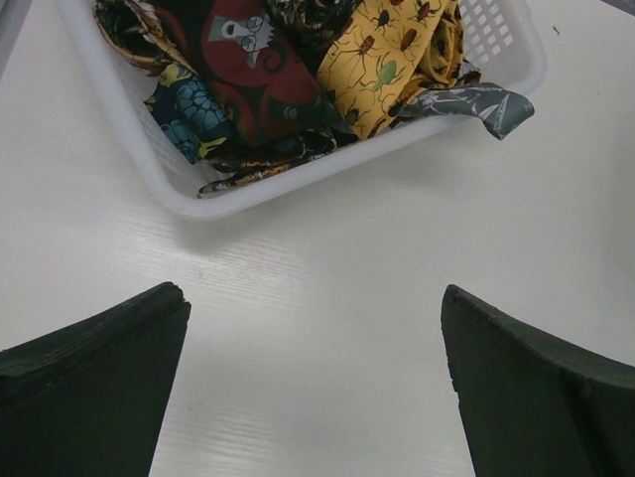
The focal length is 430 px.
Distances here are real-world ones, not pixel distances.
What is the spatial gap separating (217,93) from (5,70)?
207mm

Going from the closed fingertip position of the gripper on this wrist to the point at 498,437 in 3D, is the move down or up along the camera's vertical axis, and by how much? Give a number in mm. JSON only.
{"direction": "down", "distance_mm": 27}

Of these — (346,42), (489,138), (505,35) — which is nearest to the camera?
(346,42)

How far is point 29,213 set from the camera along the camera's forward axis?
1.138 feet

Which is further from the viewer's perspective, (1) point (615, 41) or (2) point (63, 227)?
(1) point (615, 41)

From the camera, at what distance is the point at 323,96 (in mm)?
291

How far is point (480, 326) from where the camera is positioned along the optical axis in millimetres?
108

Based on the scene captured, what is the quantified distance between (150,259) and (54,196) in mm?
92

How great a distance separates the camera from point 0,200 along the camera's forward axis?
34.4cm

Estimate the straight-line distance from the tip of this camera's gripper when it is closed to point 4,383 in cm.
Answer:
9.5

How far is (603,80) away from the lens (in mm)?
523

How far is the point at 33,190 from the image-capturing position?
35.1cm

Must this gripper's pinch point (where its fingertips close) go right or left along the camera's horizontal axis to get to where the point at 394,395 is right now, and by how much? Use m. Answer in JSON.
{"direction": "right", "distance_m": 0.073}

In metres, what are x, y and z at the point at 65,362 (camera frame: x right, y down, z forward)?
(-0.048, 0.024, 0.083)

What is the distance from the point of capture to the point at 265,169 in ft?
1.077

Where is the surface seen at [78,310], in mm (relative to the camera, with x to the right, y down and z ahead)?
(-190, 57, 343)

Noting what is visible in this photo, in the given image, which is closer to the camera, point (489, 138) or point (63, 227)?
point (63, 227)

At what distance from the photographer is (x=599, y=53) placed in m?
0.528

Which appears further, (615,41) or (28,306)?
(615,41)

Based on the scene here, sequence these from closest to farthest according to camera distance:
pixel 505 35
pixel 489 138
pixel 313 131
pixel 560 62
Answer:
1. pixel 313 131
2. pixel 505 35
3. pixel 489 138
4. pixel 560 62

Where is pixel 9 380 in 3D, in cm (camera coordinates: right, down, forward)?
(-4.9, 2.3, 6.9)

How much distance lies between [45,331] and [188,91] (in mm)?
215

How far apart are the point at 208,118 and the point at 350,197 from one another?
6.36 inches

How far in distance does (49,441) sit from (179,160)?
0.292 m

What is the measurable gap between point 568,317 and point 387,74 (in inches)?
13.30

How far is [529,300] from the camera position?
1.463 ft

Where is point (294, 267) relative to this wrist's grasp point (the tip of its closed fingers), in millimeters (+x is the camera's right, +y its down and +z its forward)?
(-19, 8, 242)
